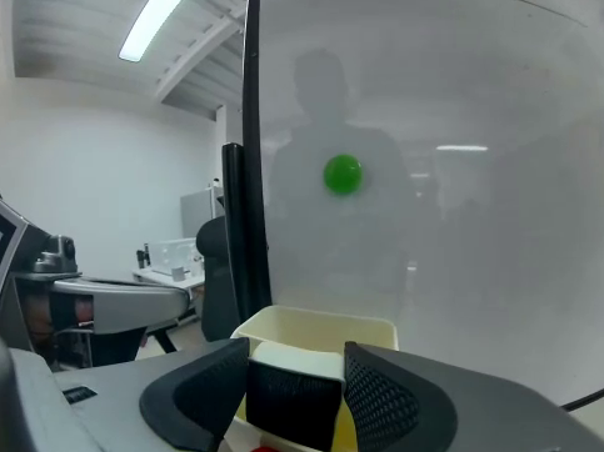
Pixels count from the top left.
Relative to the camera, the whiteboard sits at a depth of 11.1 centimetres.
To fit around the green magnet, the fingers should spread 3.3 centimetres.
